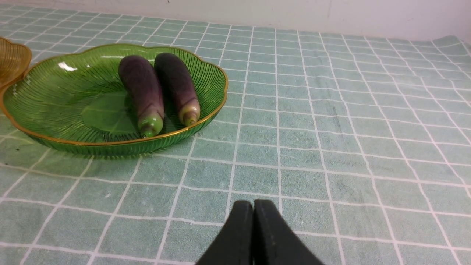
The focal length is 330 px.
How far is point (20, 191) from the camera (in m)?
0.300
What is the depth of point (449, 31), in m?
0.732
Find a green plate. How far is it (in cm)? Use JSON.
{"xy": [67, 106], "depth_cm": 42.4}
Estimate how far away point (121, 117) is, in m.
0.411
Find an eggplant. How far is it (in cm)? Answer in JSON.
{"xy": [136, 72], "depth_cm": 42.1}
